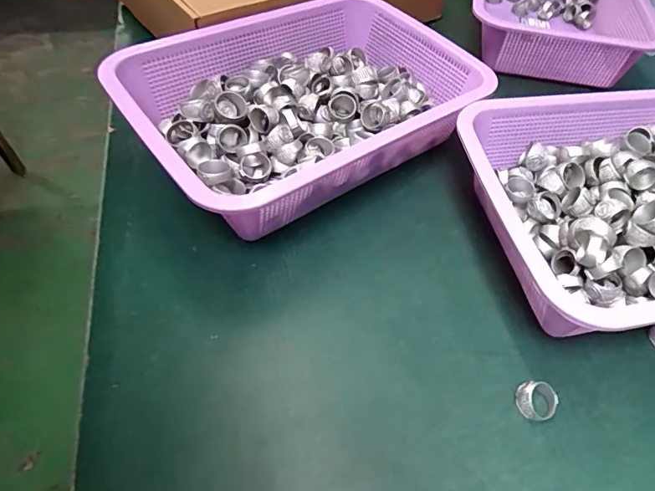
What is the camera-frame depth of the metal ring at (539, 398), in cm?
31.4
